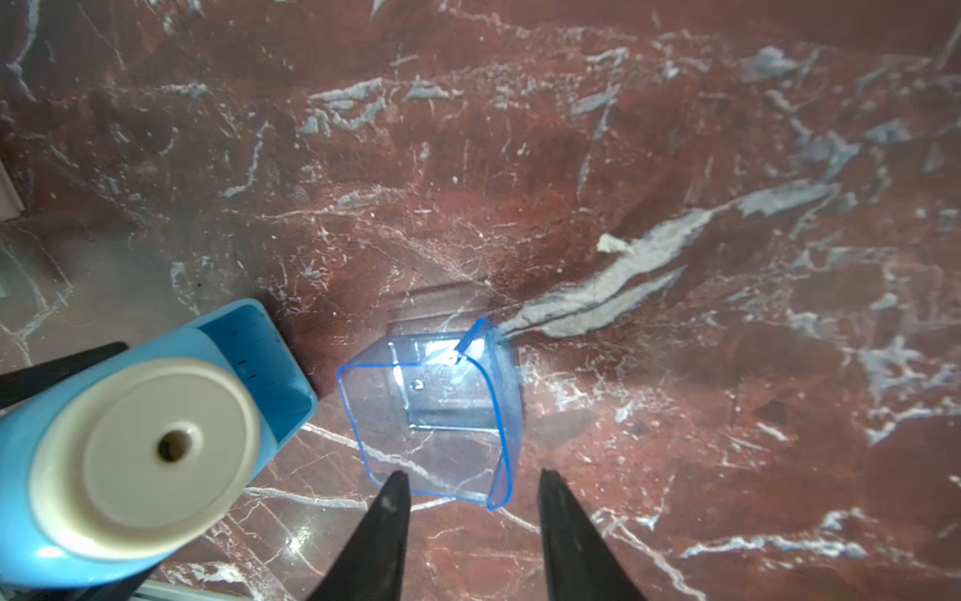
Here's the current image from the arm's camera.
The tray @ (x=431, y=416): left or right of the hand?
Left
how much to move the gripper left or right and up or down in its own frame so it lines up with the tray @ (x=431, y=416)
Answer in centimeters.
2 centimeters left, then 2 centimeters down
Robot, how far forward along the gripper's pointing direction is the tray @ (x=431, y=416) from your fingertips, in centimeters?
Around 5 centimeters
